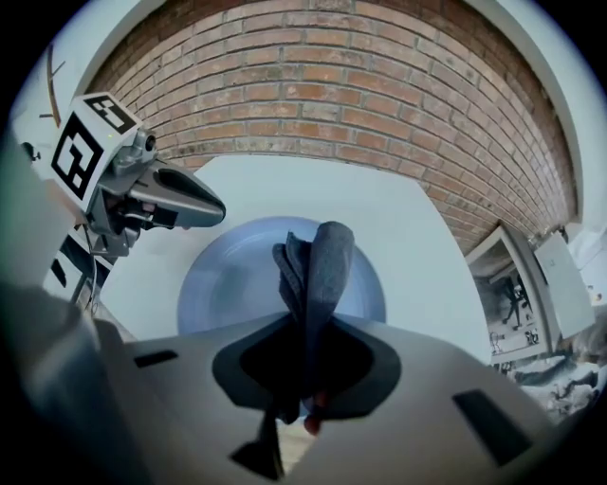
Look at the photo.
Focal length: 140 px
the depth at pixel (195, 153)? Measure in inches. Number only. -> 18.5
the depth at the bunched cloth at (318, 271)? Measure in inches. Number only. -> 3.9
the depth at pixel (324, 303)? Measure in inches. Number only. -> 3.6
the depth at pixel (207, 286)? Measure in inches. Number only. -> 6.6
the depth at pixel (382, 297)? Measure in inches. Number only. -> 6.2
